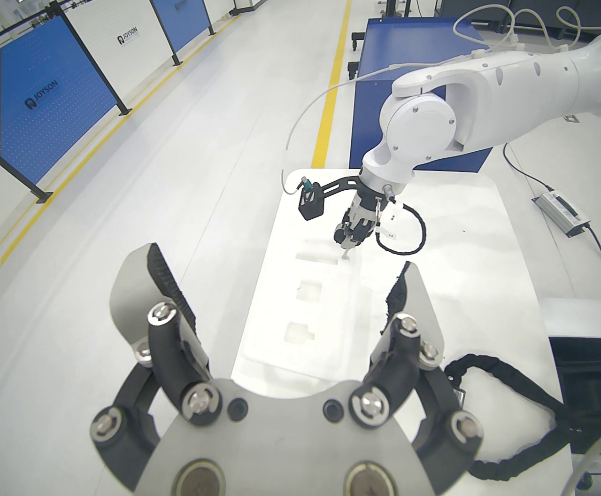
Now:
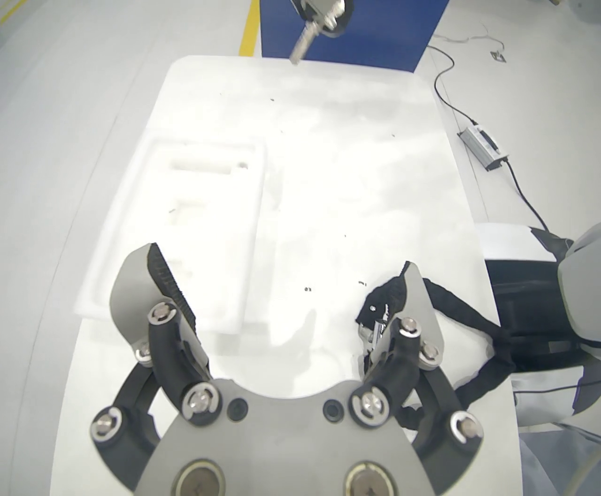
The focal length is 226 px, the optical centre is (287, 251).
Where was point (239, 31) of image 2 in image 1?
[317, 120]
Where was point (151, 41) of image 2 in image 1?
[249, 131]
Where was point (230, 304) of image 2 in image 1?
[343, 362]
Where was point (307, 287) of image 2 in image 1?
hidden
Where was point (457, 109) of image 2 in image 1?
[530, 175]
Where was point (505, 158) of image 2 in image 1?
[586, 223]
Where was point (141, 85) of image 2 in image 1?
[241, 166]
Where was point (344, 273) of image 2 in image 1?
hidden
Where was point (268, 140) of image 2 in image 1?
hidden
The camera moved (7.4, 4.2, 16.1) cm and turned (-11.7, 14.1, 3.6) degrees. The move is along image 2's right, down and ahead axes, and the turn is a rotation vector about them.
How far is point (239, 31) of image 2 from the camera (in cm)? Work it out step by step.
Same point in image 1: (317, 120)
Lens distortion: too large to triangulate
Estimated depth: about 149.8 cm
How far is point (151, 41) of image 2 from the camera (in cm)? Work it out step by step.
Same point in image 1: (249, 131)
Lens distortion: too large to triangulate
Estimated depth: about 142.7 cm
